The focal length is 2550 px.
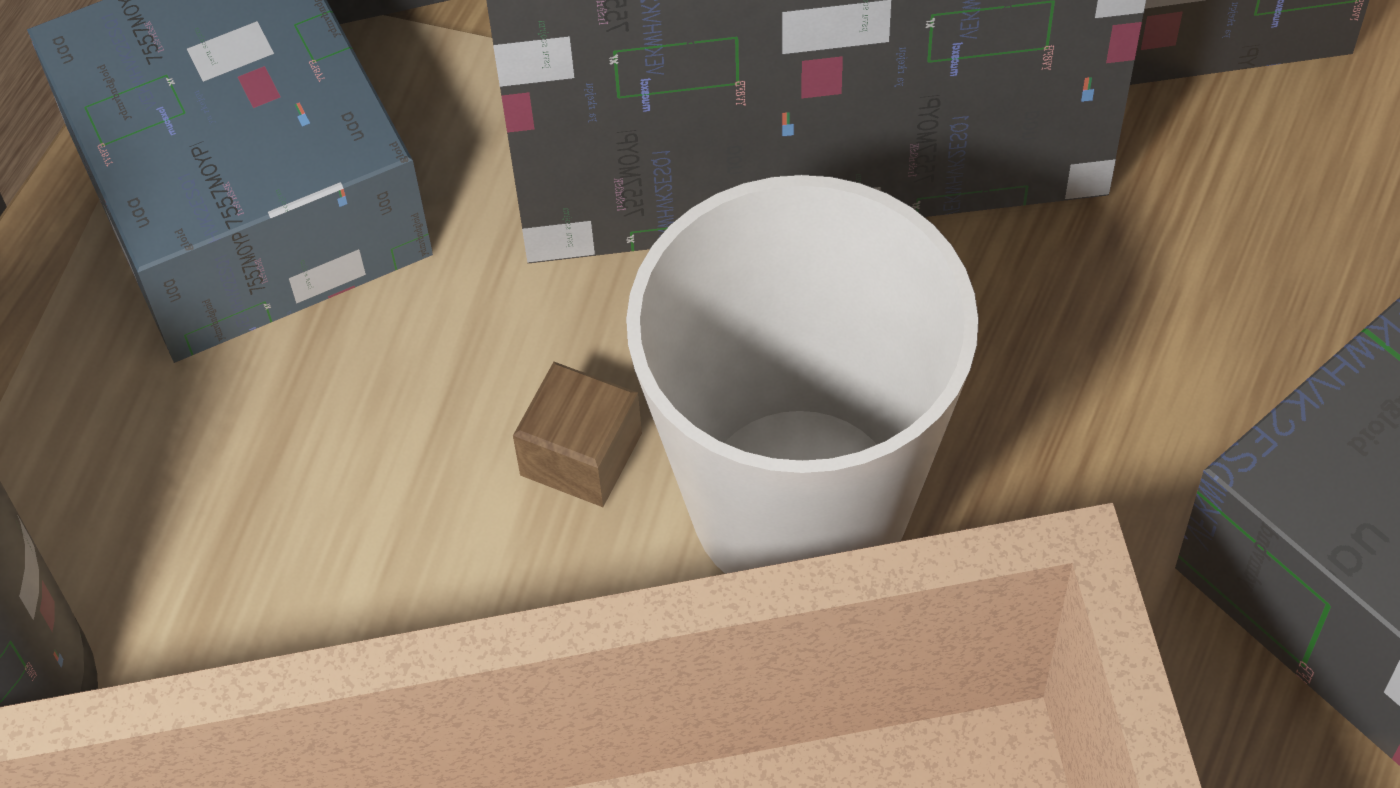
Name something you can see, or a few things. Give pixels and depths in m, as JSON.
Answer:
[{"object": "cube", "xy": [578, 434], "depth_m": 0.630}, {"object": "box", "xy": [233, 157], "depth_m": 0.649}]

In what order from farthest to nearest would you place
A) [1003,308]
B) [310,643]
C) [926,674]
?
[1003,308] > [310,643] > [926,674]

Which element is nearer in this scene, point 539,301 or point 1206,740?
point 1206,740

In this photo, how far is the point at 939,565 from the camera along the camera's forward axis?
1.818ft

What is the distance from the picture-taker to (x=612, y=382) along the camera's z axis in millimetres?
665

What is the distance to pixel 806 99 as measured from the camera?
0.636m

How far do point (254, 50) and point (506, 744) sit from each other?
0.204m

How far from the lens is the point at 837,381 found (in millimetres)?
642

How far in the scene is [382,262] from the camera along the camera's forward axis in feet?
2.224

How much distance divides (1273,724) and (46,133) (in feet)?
4.482

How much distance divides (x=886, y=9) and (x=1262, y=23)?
13.9 centimetres

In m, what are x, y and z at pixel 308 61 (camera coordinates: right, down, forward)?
(-0.102, -0.087, 0.664)

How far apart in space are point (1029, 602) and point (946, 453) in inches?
3.66

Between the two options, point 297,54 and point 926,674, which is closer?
point 926,674

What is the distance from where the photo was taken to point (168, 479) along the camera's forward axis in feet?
2.145

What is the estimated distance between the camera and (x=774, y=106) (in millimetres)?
637

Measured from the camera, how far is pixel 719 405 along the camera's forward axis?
2.094 feet

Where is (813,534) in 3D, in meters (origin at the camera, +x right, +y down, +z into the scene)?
(0.026, 0.032, 0.587)
